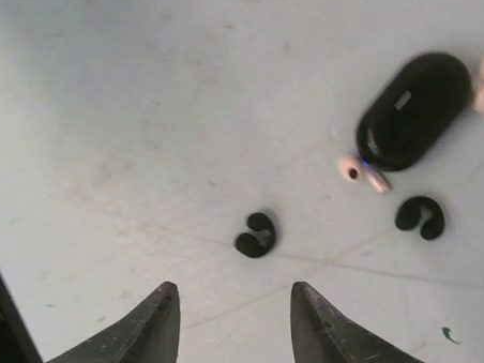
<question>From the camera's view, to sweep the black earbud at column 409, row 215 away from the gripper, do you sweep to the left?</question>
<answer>no</answer>
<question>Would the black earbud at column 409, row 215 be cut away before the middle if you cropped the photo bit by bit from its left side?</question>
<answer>no</answer>
